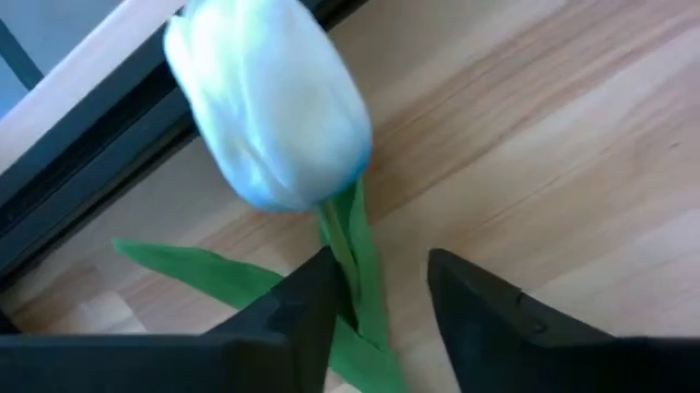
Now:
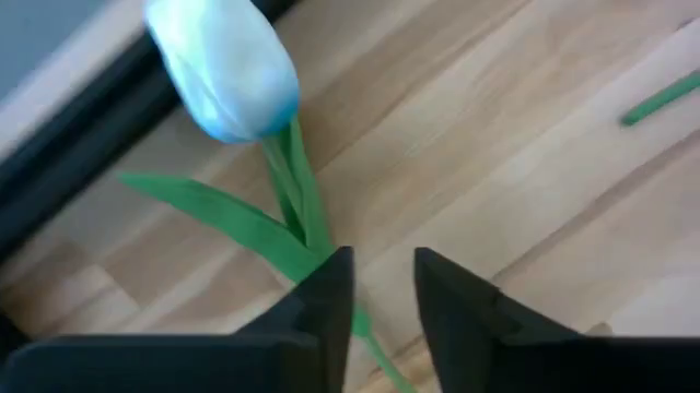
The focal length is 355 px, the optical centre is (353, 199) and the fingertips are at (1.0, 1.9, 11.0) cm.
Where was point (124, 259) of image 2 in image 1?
[146, 291]
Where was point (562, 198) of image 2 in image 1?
out of view
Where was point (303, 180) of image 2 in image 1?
[359, 246]
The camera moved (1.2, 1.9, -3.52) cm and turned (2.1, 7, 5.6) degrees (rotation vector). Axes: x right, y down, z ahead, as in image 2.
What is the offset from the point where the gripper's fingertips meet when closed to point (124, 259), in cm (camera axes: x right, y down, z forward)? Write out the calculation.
Match in image 1: (146, 291)
Lens distortion: small
Without the rotation = (146, 291) rotated by (-2.1, -7, -5.6) degrees = (92, 337)
Shift in y = 337 − 259 = 78 px
Pixels from centre = 337 − 199 = 138 px
Depth = (focal length × move down − pixels from centre × move ahead) / shift = (355 × 1.9 − 138 × (-3.52)) / 78 = (674.5 − (-485.76)) / 78 = 1160.26 / 78 = 14.9 cm
Right of the camera = (x − centre x) × depth / focal length = (124 − 353) × 14.9 / 355 = -9.6 cm
Down from the camera = (y − centre y) × depth / focal length = (259 − 199) × 14.9 / 355 = 2.5 cm
From the fingertips = (right, down, depth) − fingertips = (-9.6, 2.5, 14.9) − (1.0, 1.9, 11.0) = (-10.6, 0.6, 3.9) cm
Between the fingers? no
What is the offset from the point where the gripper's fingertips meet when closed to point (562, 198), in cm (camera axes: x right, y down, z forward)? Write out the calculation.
Match in image 1: out of view, so can't triangulate
Estimated depth ≈ 14.5 cm
Right of the camera ≈ 8.7 cm
Down from the camera ≈ -0.1 cm
From the fingertips = (right, down, depth) − fingertips = (8.7, -0.1, 14.5) − (1.0, 1.9, 11.0) = (7.7, -2.0, 3.5) cm
Between the fingers? no
